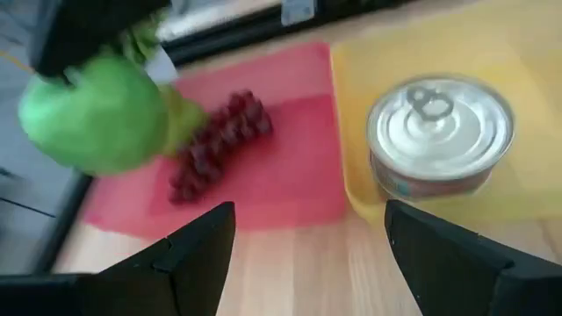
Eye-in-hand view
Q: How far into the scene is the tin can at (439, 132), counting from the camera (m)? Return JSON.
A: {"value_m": 0.184}
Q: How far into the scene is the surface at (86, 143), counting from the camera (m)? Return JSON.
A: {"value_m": 0.164}
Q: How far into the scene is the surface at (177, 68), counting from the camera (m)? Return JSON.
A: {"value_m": 0.490}
